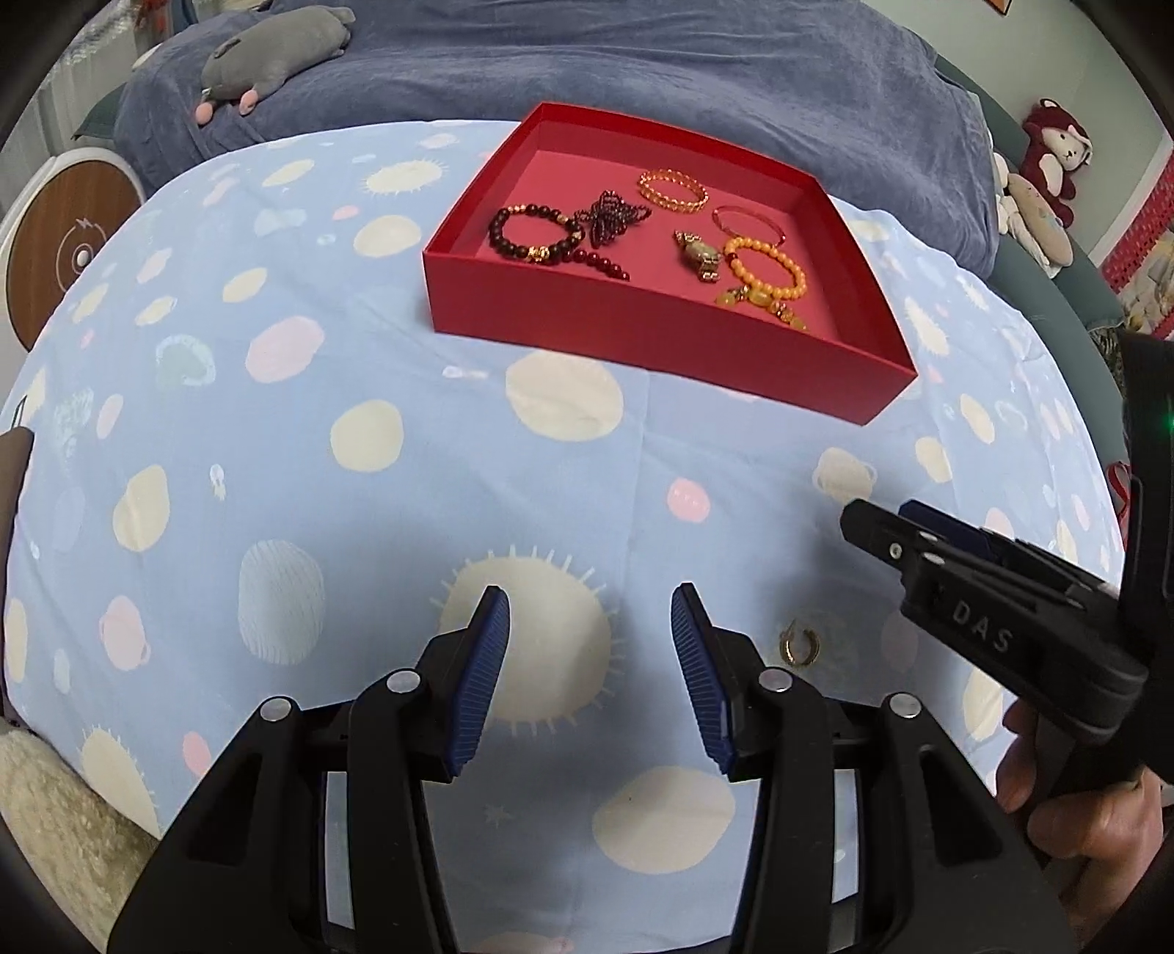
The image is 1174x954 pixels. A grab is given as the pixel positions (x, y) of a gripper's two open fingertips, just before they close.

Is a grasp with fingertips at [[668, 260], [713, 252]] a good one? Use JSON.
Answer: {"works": true}

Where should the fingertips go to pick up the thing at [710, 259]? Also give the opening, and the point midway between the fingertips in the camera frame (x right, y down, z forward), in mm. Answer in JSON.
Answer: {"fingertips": [[663, 250], [732, 269]], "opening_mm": 46, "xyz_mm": [70, -138, 258]}

